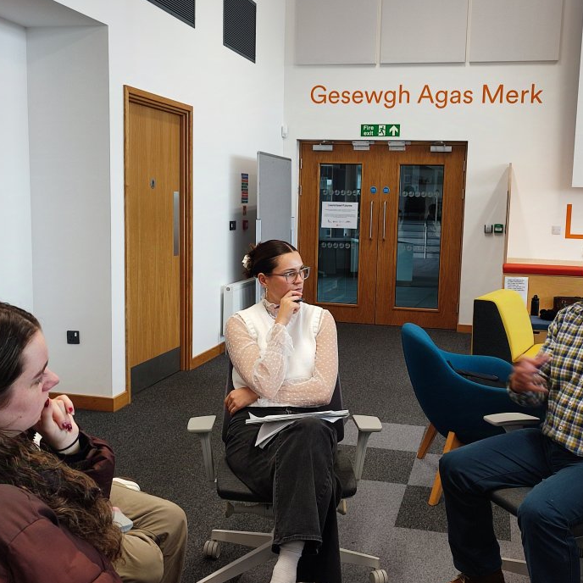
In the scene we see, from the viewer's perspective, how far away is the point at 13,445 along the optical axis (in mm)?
1309

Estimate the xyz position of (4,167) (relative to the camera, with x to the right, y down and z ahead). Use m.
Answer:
(-1.73, -0.75, 4.34)

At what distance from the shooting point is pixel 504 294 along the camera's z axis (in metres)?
4.33

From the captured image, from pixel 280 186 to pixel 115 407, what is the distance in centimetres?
326

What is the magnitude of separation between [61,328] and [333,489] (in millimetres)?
2930

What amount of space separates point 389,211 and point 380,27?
194cm

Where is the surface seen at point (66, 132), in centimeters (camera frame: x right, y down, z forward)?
(-142, -100, 452)

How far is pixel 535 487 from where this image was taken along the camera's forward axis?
85.7 inches

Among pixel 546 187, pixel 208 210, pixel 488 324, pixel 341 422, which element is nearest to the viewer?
pixel 341 422

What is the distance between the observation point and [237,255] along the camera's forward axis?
688cm

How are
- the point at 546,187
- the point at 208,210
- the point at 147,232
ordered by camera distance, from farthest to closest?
the point at 546,187 > the point at 208,210 > the point at 147,232

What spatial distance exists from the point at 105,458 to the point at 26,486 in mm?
580

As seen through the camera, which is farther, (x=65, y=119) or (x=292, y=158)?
(x=292, y=158)

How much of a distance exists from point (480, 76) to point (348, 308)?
2866 millimetres

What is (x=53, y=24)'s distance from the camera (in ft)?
14.5

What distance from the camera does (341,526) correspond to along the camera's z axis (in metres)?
3.09

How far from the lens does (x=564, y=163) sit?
23.5 feet

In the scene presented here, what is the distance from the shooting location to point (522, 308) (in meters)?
4.47

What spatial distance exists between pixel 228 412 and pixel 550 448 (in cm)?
116

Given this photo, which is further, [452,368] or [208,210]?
[208,210]

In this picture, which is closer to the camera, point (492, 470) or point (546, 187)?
point (492, 470)

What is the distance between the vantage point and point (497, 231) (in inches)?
293

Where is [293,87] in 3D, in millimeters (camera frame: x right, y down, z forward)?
(24, -2260, 7896)
